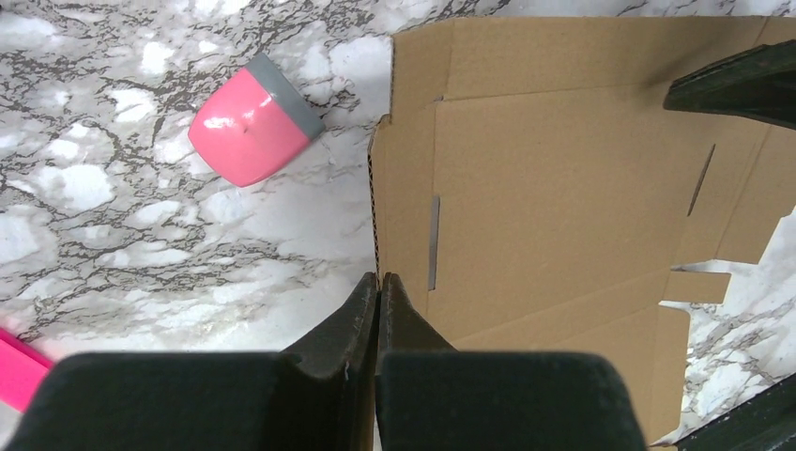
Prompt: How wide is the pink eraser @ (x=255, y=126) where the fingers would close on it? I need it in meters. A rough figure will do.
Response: 0.05 meters

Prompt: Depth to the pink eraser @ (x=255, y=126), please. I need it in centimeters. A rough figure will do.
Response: 18 centimeters

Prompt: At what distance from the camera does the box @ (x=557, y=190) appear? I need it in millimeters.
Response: 205 millimeters

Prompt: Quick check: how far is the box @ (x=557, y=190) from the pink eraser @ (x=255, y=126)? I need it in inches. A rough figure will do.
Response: 6 inches

